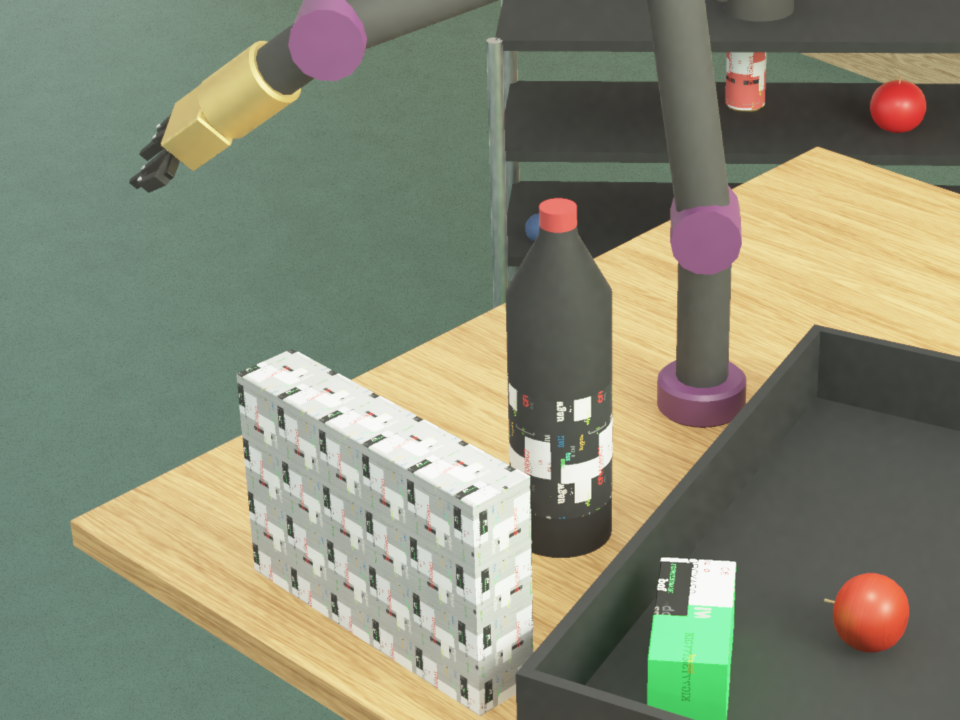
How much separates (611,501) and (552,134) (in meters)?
1.114

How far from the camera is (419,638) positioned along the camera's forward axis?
1737 millimetres

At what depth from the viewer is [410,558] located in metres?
1.705

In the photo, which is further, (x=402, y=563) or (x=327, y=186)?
(x=327, y=186)

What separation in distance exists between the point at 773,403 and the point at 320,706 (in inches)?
43.39

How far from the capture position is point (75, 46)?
5.008 meters

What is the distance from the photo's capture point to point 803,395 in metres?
2.076

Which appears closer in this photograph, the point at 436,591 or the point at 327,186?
the point at 436,591

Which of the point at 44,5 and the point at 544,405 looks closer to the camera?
the point at 544,405

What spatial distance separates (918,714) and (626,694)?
223 mm

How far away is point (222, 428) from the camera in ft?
11.585

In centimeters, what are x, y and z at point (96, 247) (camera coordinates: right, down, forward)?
(-71.0, -20.8, 411.1)

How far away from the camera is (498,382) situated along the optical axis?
216.2cm

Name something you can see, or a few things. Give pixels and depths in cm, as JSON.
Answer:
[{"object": "box", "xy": [692, 638], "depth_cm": 167.4}]

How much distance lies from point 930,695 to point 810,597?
0.153 metres

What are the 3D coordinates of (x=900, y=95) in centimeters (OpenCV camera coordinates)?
(54.4, -34.2, 287.6)

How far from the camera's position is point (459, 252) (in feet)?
13.295

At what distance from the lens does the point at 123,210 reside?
424.7 centimetres
